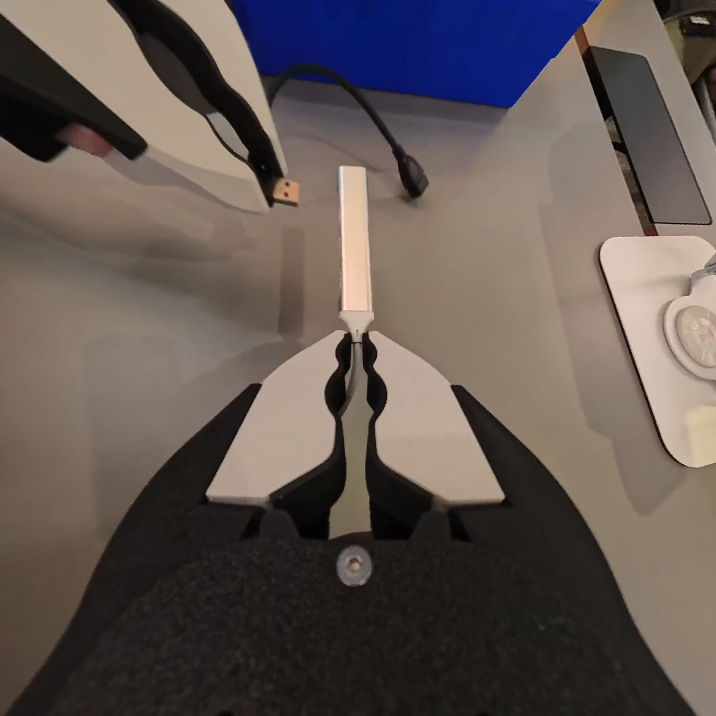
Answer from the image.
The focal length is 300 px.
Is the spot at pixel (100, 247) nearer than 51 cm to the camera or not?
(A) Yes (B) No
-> A
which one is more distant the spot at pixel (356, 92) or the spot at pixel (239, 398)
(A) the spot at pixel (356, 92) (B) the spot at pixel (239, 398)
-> A
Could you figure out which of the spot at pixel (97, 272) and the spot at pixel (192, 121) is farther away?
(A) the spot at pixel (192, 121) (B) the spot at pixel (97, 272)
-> B
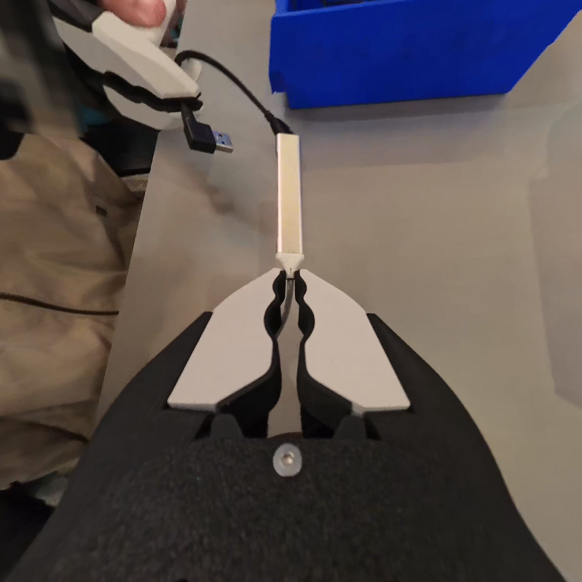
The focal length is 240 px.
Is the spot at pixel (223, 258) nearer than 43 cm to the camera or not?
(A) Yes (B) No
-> A
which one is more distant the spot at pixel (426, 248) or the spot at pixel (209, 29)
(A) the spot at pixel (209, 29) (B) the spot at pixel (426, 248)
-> A
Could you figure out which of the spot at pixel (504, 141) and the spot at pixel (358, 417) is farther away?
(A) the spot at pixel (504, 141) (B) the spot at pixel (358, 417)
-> A
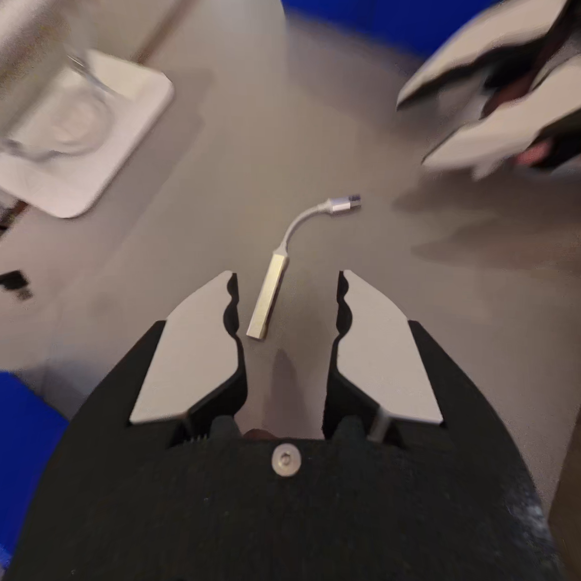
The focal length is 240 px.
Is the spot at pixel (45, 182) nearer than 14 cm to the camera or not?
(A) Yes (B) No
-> B
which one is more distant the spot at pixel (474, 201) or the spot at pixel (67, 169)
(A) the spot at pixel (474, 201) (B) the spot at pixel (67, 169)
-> B
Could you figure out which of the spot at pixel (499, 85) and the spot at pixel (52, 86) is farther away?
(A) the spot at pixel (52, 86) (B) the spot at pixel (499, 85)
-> A
